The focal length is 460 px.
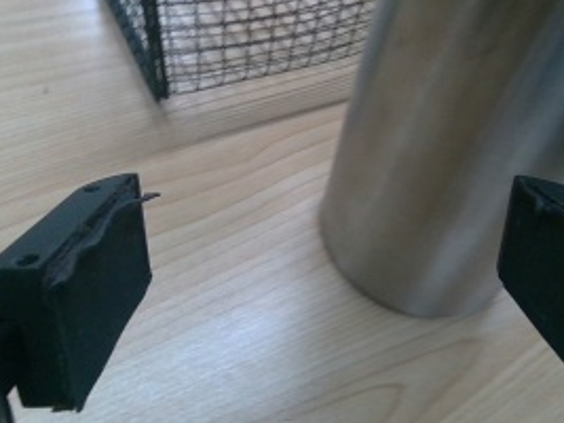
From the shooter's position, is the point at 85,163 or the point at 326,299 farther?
the point at 85,163

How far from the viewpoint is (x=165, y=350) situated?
0.17 m

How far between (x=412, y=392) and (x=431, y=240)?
0.06m

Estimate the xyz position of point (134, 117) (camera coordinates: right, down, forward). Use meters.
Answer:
(-0.076, -0.049, 0.239)

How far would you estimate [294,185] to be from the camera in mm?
221

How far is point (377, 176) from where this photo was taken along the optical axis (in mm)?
150

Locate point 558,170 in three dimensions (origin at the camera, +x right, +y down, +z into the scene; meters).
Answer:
(0.075, -0.011, 0.121)

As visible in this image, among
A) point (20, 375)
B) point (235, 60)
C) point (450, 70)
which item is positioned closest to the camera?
point (20, 375)

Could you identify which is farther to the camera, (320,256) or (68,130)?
(68,130)

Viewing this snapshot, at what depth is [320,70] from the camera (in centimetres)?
27.4

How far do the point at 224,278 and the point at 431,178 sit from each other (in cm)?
9.5

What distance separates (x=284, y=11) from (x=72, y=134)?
161mm

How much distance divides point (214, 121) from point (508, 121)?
159 mm

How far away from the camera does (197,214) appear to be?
0.678 feet

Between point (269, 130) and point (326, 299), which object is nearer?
point (326, 299)

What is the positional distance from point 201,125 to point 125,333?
0.368 feet

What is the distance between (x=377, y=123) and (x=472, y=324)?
0.322 feet

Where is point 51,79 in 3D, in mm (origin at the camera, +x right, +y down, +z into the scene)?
(-125, -72, 251)

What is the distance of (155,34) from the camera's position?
0.20m

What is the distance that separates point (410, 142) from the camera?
133mm

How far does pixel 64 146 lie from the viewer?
0.22 m

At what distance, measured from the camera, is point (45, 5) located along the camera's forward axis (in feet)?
0.95

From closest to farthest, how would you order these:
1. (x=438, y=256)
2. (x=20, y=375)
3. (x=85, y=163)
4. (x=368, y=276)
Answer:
(x=20, y=375) < (x=438, y=256) < (x=368, y=276) < (x=85, y=163)
